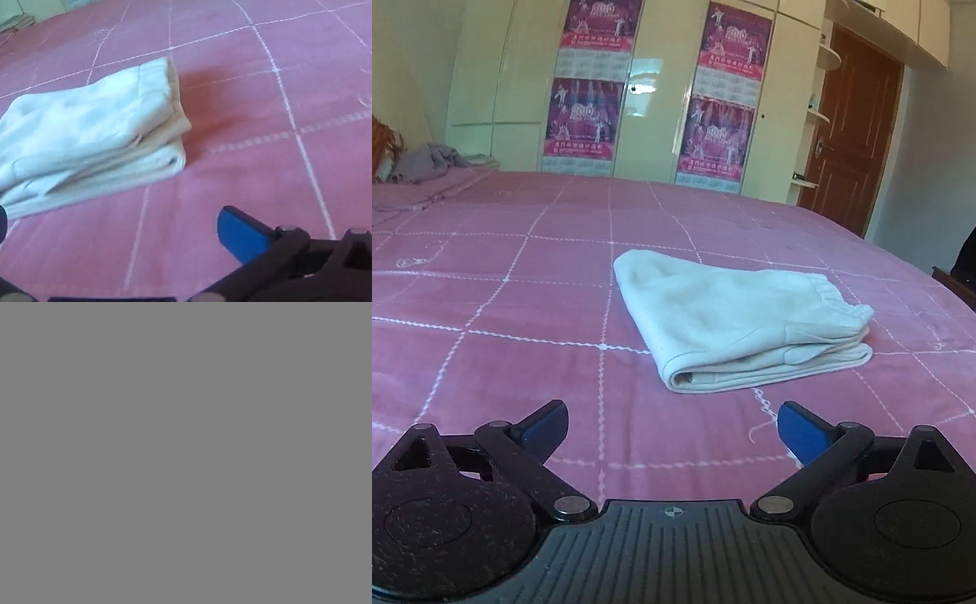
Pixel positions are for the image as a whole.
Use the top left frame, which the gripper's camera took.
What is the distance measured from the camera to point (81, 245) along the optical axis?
26.7 cm

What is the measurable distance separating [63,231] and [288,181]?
0.21m

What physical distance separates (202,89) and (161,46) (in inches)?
7.83

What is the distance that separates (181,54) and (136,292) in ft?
1.31

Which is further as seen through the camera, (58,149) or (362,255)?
(58,149)

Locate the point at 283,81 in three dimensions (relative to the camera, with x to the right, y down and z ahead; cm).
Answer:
(12.4, -8.3, 38.9)

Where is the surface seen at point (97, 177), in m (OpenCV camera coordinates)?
(-0.085, 0.027, 0.313)

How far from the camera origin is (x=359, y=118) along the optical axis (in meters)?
0.30

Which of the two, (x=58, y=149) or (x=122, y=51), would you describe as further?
(x=122, y=51)

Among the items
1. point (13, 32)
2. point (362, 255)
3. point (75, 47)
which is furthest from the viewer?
point (13, 32)

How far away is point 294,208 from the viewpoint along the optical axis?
0.24m

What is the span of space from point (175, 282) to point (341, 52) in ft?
1.20

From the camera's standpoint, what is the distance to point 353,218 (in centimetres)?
22.1

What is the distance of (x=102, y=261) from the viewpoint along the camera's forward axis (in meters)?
0.25

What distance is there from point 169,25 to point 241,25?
0.567 feet

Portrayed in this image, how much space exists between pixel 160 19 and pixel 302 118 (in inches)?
19.86

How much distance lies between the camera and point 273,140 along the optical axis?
313 millimetres

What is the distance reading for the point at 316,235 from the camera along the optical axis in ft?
0.72

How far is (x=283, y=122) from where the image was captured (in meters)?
0.33

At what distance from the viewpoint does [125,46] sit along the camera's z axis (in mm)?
630

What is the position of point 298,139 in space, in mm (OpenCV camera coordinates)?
(109, -10, 304)

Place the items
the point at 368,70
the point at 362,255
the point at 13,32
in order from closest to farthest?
the point at 362,255 < the point at 368,70 < the point at 13,32

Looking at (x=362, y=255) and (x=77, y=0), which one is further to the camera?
(x=77, y=0)
